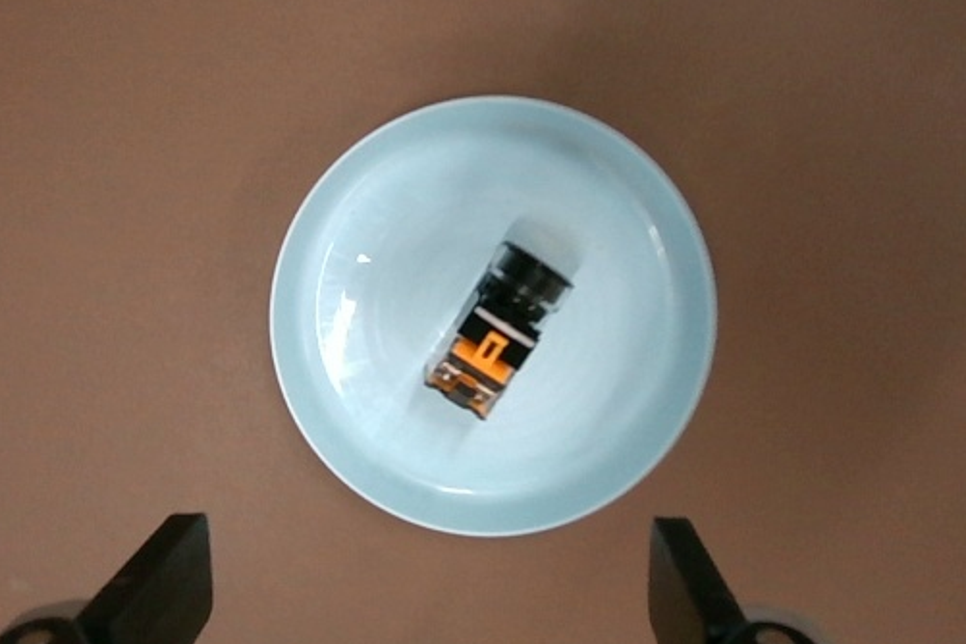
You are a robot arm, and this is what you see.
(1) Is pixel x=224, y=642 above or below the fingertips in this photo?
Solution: Below
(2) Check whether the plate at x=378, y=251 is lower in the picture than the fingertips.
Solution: No
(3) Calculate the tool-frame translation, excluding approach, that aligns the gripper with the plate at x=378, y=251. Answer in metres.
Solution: Left 0.032 metres / up 0.059 metres
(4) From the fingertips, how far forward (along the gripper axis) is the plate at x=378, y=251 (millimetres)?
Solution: 158 millimetres
